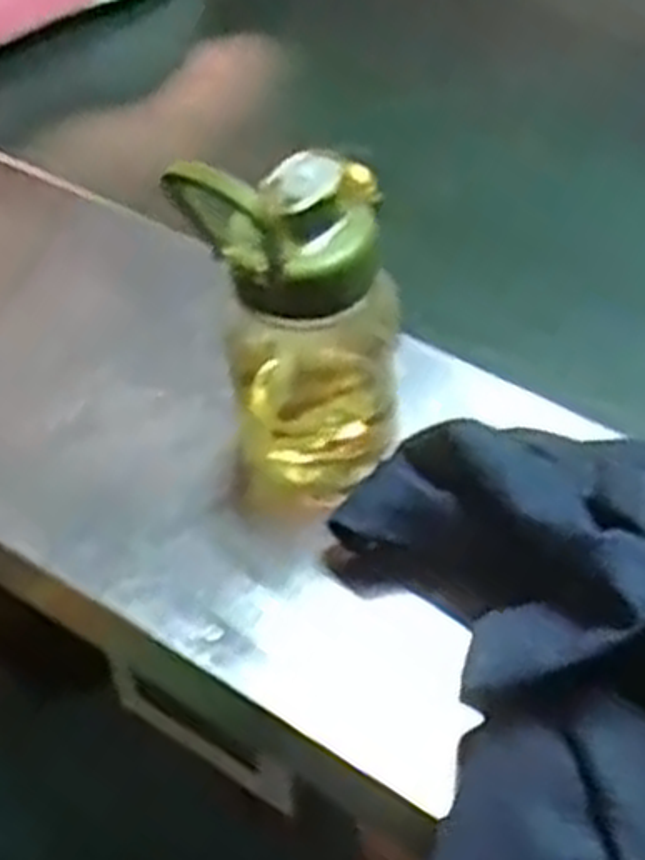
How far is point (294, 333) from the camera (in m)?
0.568
